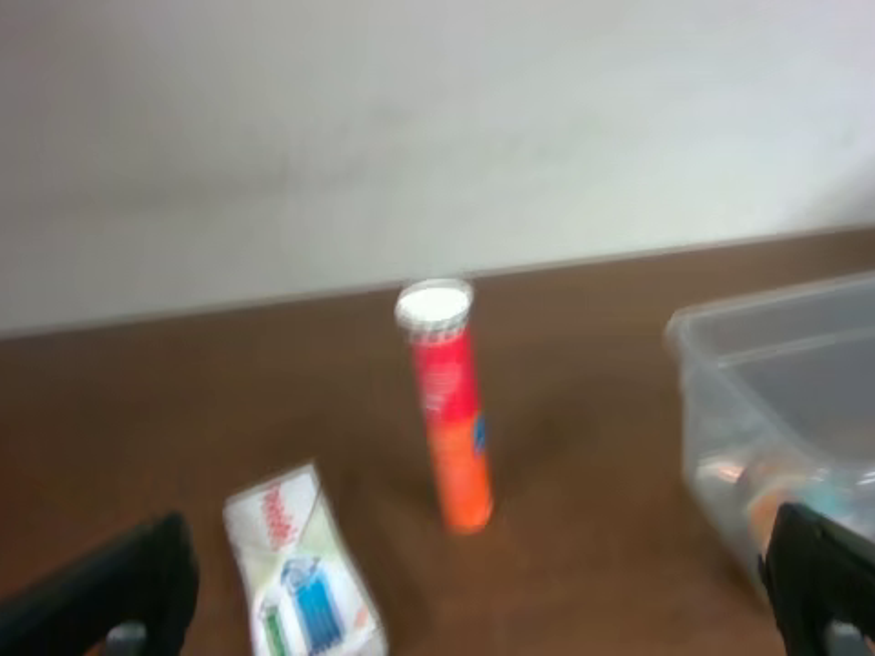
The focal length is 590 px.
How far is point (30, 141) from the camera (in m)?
0.543
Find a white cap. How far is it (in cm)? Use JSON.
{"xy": [434, 303], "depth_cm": 27.1}
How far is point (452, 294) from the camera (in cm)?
27.5
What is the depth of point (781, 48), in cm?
54.7
